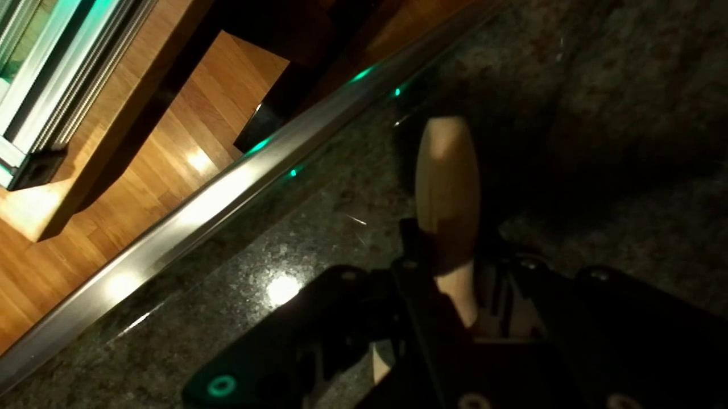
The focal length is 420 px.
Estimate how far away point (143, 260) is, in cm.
25.7
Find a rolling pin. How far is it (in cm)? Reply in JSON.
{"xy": [446, 176], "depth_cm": 15.3}
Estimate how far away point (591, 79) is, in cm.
17.2
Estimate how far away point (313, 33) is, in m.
0.720
